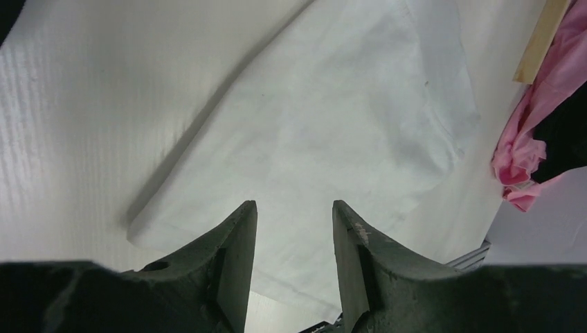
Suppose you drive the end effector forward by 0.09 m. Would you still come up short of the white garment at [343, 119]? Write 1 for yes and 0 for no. 1
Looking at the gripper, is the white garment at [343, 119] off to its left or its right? Right
